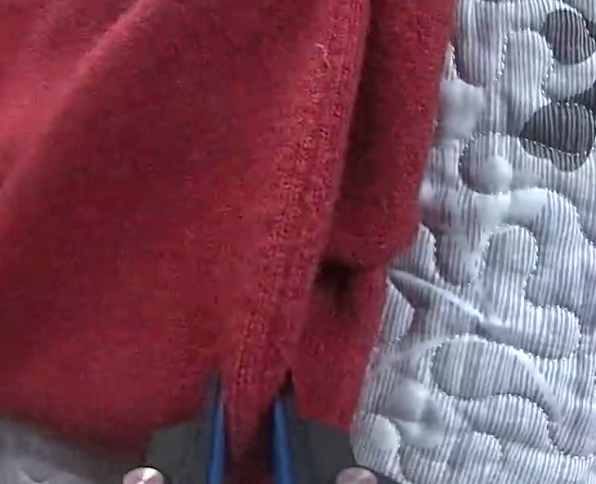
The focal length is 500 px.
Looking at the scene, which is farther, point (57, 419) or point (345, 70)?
point (57, 419)

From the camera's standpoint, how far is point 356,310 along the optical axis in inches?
5.58

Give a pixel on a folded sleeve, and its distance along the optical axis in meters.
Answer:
(401, 56), 0.135 meters

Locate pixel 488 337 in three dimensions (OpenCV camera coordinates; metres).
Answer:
(0.057, 0.027, 0.139)

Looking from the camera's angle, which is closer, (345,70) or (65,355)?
(345,70)

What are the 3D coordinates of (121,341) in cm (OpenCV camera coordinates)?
(-5.6, 3.2, 15.2)

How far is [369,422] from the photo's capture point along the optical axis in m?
0.15

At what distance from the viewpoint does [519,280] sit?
0.455ft

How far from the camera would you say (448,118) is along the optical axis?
0.15m

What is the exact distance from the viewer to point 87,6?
18.2 cm

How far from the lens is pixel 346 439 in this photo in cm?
9.4

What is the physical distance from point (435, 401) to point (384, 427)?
18 mm

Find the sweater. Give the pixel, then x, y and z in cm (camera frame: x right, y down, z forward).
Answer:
(98,120), at (-6.3, -3.9, 14.8)

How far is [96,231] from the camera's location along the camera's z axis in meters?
0.16

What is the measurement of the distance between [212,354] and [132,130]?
0.241 feet

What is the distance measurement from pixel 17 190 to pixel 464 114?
0.15m

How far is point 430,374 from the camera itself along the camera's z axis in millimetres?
144

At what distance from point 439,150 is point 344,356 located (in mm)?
69
